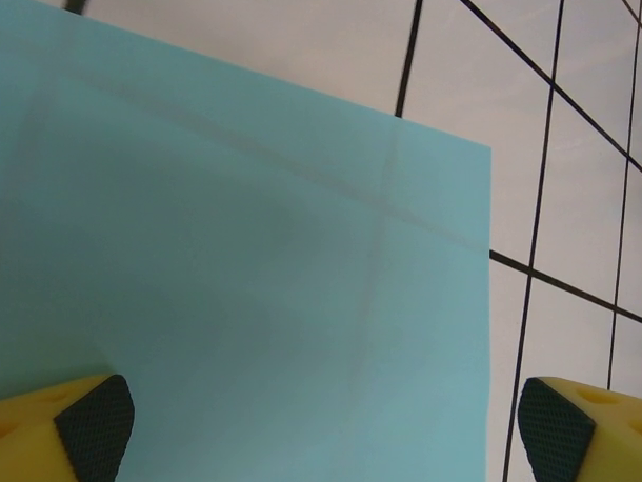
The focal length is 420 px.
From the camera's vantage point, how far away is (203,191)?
109mm

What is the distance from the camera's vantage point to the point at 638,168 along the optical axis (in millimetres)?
280

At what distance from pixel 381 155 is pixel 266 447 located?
100 mm

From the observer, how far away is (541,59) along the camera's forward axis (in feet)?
0.689

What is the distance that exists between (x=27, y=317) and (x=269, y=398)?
0.208 ft

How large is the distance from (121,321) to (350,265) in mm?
70

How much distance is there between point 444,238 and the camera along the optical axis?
0.163 meters

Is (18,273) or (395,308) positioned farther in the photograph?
(395,308)

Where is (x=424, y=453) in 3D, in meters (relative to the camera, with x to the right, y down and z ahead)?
(0.038, 0.079, 0.153)

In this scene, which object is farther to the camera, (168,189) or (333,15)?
(333,15)

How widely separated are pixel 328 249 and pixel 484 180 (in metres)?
0.088

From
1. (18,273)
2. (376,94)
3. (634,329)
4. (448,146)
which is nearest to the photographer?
(18,273)

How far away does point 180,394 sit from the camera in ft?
0.339

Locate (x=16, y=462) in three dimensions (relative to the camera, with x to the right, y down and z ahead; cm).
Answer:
(-4.5, 3.3, 6.1)

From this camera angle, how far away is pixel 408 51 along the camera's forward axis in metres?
0.155

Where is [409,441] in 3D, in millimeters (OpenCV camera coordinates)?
(32, 72, 149)

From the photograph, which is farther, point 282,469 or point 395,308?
point 395,308

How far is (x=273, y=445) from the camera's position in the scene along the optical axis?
118mm

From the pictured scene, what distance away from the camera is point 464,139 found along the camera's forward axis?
0.172 m

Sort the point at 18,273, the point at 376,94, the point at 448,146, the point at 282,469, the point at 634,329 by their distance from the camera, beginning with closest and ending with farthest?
the point at 18,273
the point at 282,469
the point at 376,94
the point at 448,146
the point at 634,329

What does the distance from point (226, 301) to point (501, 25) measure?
0.177 meters

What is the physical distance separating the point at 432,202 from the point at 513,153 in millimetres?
63

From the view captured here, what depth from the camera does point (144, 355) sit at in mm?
99
